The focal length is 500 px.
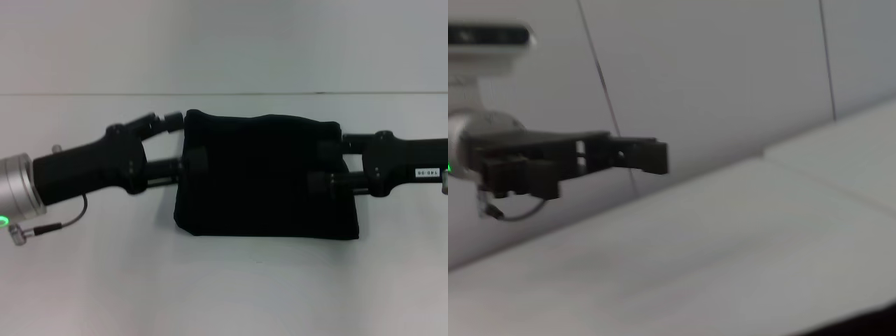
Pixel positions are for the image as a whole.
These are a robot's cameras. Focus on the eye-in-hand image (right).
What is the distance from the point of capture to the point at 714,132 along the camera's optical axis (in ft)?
2.939

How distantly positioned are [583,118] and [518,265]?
9.99 inches

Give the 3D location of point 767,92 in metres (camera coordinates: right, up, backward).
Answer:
(0.170, 0.135, -0.897)

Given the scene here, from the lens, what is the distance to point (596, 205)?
0.879 m

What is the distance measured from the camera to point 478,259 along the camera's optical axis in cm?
83.0

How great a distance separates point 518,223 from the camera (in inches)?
33.08

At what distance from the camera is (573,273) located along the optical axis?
2.145 ft

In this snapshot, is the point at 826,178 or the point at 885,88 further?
the point at 885,88

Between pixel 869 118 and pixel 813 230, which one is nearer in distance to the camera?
pixel 813 230

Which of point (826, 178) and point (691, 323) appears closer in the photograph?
point (691, 323)

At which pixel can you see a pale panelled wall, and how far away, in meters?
(727, 57), 0.855 meters

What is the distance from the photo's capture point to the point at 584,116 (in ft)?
2.708

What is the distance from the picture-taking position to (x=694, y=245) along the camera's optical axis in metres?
0.640

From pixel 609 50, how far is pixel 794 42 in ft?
1.055

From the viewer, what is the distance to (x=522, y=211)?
0.834 meters

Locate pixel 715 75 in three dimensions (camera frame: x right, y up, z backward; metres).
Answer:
(0.073, 0.157, -0.860)

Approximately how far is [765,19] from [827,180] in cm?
30.6

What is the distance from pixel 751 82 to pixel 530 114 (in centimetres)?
37.5
